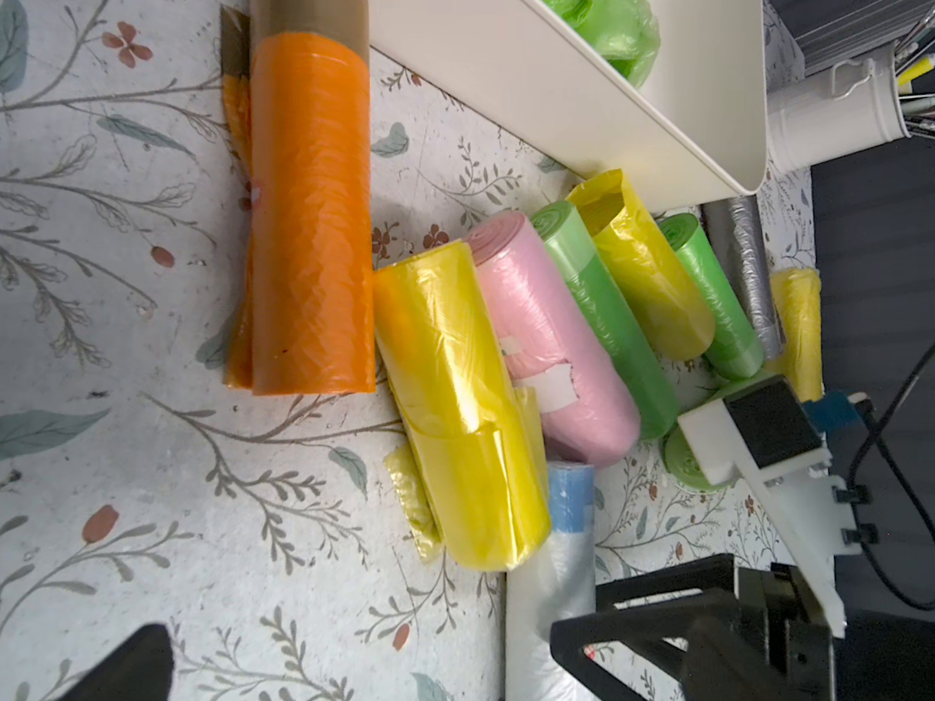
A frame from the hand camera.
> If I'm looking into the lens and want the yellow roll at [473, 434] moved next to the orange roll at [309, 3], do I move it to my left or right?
right
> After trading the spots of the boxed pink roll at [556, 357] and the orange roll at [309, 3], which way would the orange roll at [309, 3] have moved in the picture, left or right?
right
